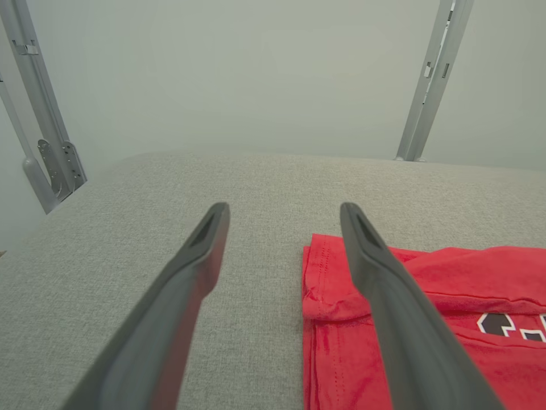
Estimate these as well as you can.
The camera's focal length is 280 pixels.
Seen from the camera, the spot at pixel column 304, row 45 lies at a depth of 65 cm.
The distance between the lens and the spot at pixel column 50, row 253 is 28 cm.
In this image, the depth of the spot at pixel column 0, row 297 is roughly 24 cm.
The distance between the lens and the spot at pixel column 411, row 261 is 24 cm.
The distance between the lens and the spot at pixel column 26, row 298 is 24 cm.
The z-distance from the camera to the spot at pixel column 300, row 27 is 63 cm.
